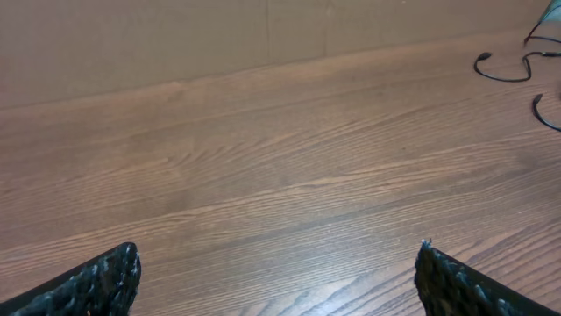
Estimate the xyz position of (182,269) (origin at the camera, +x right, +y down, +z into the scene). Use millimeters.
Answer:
(-134, 149, 383)

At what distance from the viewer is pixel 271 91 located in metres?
0.646

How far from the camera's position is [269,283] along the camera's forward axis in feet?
1.208

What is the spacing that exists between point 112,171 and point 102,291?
49.3 centimetres

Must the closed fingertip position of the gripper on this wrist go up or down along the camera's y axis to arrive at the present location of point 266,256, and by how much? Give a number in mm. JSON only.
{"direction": "down", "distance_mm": 102}

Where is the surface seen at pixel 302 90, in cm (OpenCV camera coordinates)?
(4.8, -15.3, 64.6)

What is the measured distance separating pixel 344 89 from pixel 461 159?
0.915 ft

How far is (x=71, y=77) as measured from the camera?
0.624 m

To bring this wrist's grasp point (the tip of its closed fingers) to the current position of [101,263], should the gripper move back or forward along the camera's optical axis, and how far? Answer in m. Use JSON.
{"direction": "back", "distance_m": 0.020}

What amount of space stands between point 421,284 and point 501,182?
1.603 ft

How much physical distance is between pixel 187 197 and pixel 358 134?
1.083 ft

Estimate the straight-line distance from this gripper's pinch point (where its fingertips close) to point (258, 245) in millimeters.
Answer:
323

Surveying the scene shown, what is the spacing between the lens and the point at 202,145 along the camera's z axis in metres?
0.538

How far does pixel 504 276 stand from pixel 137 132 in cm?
64.6

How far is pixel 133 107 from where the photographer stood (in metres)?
0.623

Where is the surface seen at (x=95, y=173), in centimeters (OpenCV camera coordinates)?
(-32.8, 2.6, 50.0)

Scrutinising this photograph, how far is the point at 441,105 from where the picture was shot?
0.598 metres

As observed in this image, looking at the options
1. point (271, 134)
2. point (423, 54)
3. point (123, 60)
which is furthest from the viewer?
point (423, 54)

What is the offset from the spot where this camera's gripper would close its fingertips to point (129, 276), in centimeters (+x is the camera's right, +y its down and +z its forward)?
(-4.7, 0.3, -0.7)

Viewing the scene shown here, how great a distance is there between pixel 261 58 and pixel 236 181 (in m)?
0.364

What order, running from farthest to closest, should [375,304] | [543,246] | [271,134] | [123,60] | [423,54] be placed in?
[423,54], [123,60], [271,134], [543,246], [375,304]

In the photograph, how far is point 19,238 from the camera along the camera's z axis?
1.376ft

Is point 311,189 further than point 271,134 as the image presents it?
No

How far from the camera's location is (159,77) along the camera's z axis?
67.4 centimetres

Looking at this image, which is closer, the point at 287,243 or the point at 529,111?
the point at 287,243

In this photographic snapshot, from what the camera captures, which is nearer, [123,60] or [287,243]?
[287,243]

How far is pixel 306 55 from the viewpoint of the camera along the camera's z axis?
2.393ft
